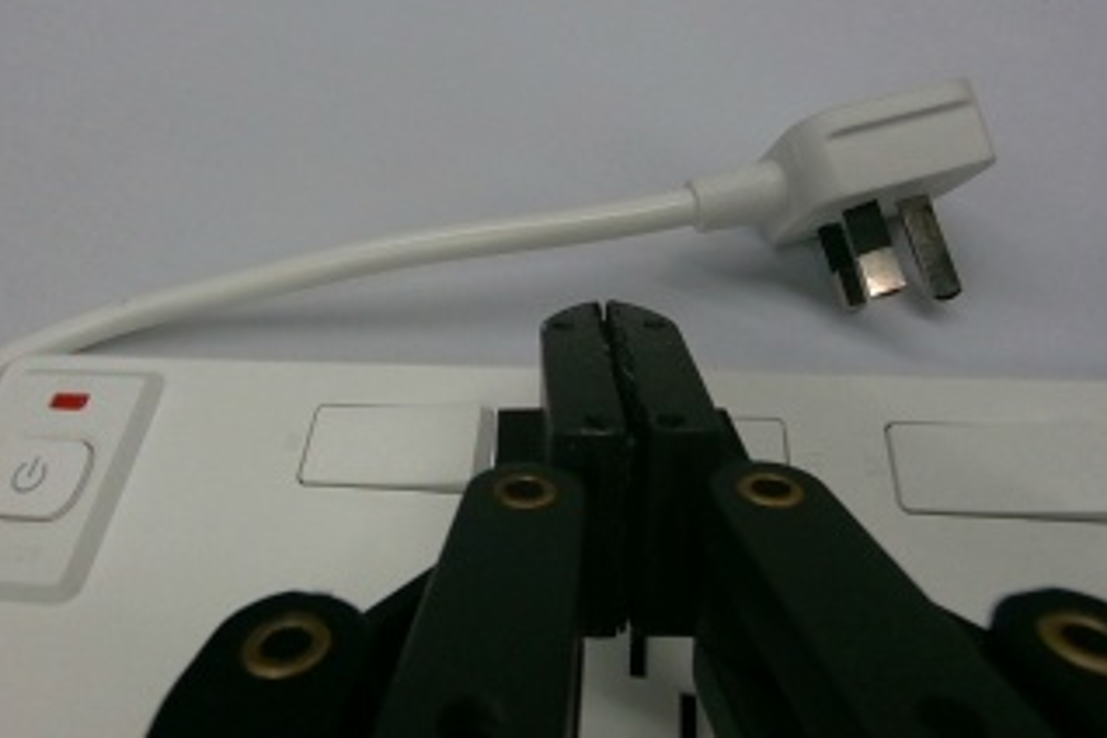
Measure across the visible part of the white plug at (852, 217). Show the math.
True size ≈ 3.4 cm
Edges: (828, 114), (870, 293)
Size in pixels = √((870 - 828)² + (293 - 114)²) = 184 px
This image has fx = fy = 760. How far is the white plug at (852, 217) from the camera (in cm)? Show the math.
Distance from the camera = focal length · true size / size in pixels = 760 · 3.4 / 184 = 14.0 cm
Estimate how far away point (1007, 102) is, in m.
0.178
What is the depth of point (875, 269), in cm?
13.8
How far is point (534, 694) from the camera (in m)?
0.049
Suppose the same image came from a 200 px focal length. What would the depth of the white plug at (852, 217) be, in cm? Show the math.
Distance from the camera = focal length · true size / size in pixels = 200 · 3.4 / 184 = 3.7 cm
